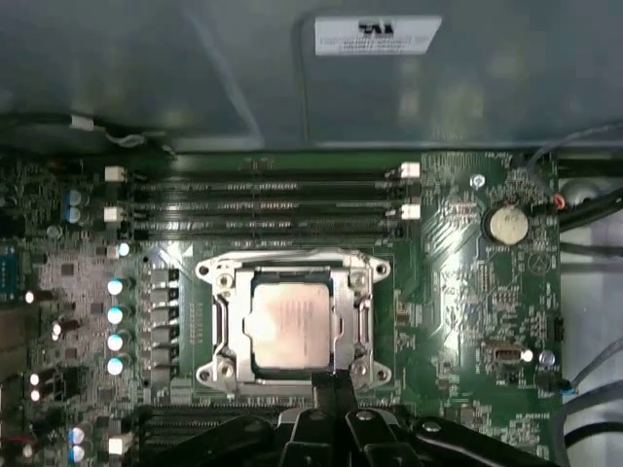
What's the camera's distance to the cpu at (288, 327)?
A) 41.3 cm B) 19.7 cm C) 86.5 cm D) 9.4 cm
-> B
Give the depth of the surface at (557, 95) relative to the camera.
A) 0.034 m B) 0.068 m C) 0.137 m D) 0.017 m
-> C
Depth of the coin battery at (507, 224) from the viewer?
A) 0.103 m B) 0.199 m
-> B
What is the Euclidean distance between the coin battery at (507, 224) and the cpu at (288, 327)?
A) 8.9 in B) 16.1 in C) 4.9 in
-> C
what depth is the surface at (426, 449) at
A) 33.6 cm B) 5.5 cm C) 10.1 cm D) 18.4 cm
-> C
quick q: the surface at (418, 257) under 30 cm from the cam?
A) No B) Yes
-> B
